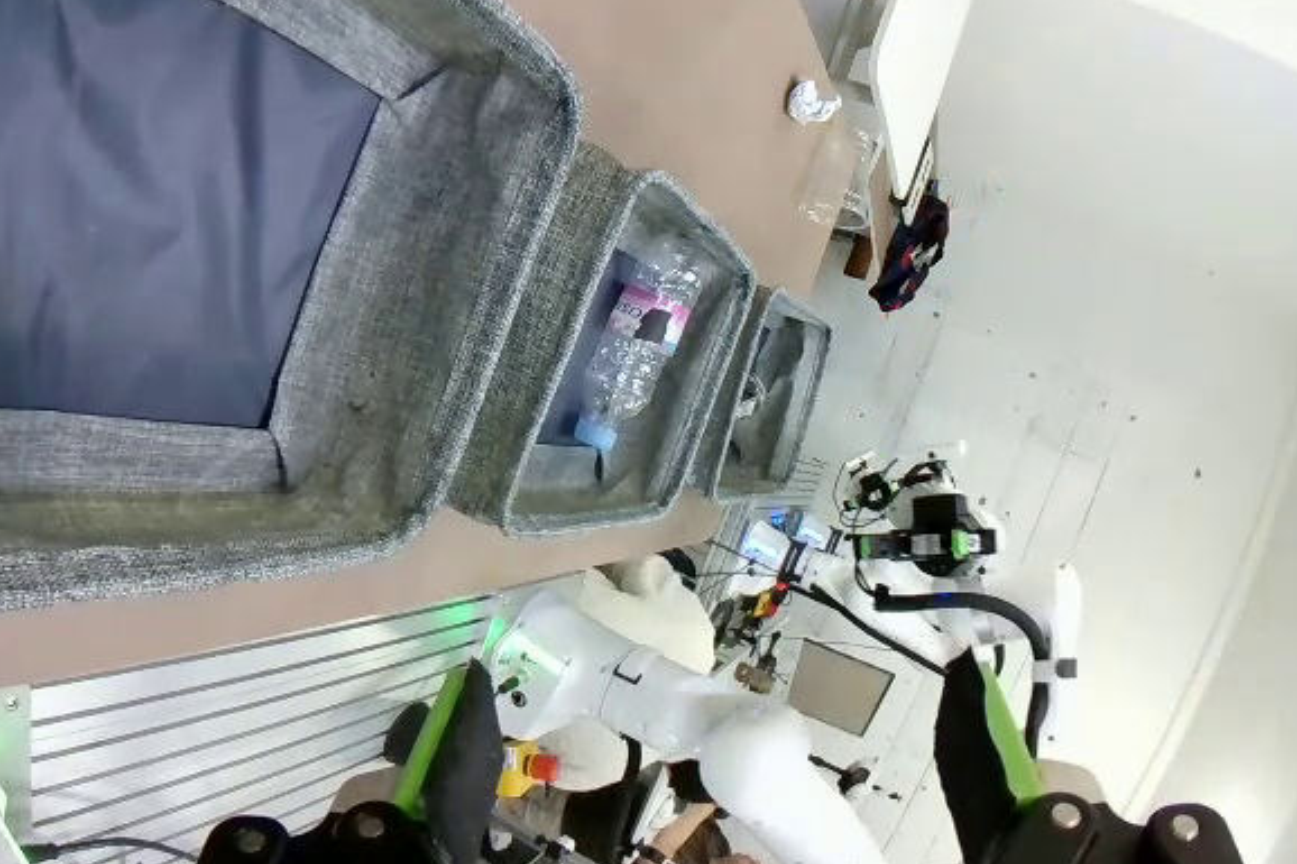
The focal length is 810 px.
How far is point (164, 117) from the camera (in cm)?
23.1
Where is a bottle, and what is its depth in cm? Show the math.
Position in the image: (651, 313)
Edges: (606, 330), (667, 358)
Size in the image = √((667 − 606)² + (358 − 330)²) = 67 px
Actual size ≈ 5.2 cm
Depth = focal length × actual size / size in the image = 810 × 5.2 / 67 = 62.9 cm
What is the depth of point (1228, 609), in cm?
305.1
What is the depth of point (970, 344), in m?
3.531
